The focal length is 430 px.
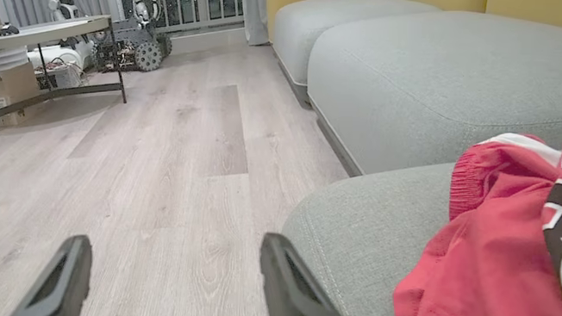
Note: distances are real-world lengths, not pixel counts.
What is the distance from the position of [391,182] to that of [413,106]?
1.244 feet

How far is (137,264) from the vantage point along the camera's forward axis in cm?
95.9

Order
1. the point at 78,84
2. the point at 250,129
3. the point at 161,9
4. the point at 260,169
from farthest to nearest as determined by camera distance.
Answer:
the point at 161,9 → the point at 78,84 → the point at 250,129 → the point at 260,169

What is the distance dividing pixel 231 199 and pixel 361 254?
860mm

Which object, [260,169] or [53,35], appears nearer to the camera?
[260,169]

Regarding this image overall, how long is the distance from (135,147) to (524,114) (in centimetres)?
130.5

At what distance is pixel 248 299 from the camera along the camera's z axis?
862mm

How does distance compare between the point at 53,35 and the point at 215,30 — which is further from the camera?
the point at 215,30

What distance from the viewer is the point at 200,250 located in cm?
101.2

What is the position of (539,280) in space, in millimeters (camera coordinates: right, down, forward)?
(141, 70, 280)

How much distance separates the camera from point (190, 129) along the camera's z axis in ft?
5.991

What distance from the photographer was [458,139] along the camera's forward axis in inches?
29.22

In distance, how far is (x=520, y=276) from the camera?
0.941ft

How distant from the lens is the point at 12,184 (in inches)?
55.19

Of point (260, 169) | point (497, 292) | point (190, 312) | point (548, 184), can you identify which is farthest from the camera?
point (260, 169)

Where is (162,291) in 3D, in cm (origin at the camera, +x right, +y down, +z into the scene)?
(-24.7, 28.7, 87.8)

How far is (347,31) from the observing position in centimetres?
153.0

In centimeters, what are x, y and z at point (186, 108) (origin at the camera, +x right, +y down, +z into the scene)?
(-46.0, -24.1, 210.6)

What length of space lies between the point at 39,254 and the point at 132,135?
2.901ft

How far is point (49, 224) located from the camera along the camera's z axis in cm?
114.3

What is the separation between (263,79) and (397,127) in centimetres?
167.6

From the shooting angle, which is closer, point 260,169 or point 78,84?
point 260,169

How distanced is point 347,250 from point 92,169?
131.7cm
